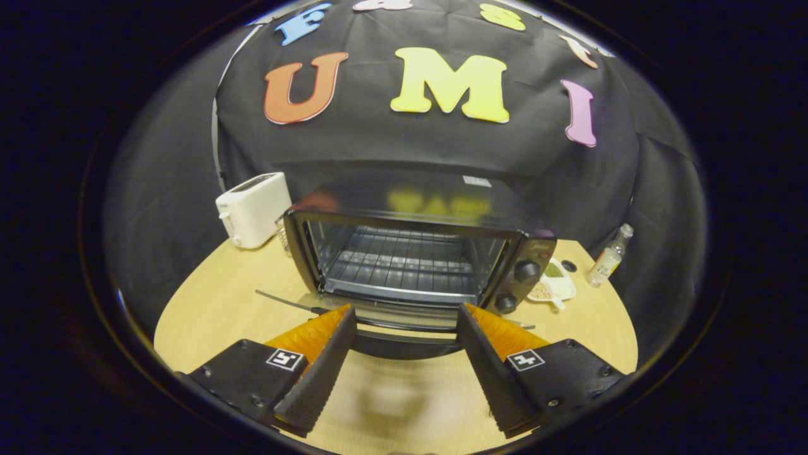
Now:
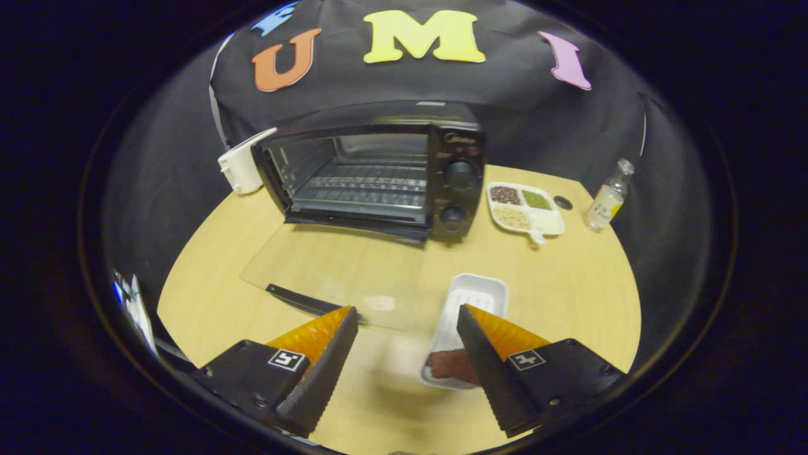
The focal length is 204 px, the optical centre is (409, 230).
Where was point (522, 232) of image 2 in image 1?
[546, 301]
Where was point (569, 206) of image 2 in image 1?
[574, 268]
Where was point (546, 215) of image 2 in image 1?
[560, 282]
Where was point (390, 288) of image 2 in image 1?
[453, 369]
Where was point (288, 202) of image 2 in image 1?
[320, 280]
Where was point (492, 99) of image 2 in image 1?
[509, 165]
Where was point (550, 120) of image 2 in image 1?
[555, 183]
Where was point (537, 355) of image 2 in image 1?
on the gripper
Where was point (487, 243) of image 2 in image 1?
[520, 314]
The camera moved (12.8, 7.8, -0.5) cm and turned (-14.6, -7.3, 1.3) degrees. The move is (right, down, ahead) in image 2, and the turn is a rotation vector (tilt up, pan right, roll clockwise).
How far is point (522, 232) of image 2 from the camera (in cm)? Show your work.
Match in image 1: (546, 301)
Lens distortion: too large to triangulate
Depth by eye ~ 33.7 cm
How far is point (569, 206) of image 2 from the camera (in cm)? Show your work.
Match in image 1: (574, 268)
Lens distortion: too large to triangulate
Depth by eye ~ 38.6 cm
